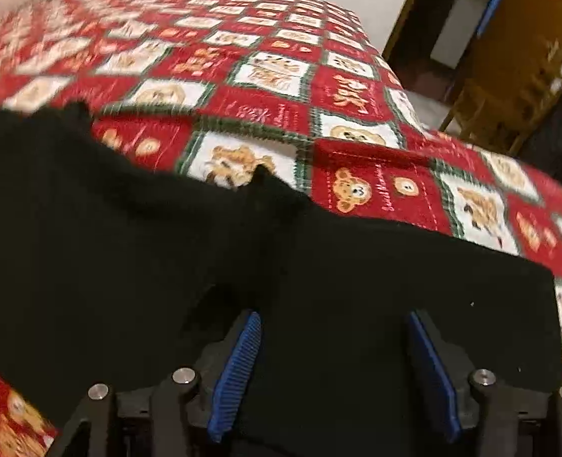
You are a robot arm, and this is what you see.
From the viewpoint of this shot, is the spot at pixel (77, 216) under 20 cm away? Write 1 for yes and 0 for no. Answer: 1
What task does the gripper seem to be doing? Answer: It seems to be handling or folding a piece of black cloth.
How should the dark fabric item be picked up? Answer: Pinch a raised fold or edge gently.
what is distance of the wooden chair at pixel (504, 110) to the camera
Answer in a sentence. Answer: That's 131.6 cm.
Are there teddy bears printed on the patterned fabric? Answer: Yes, the patterned fabric has teddy bears printed on it.
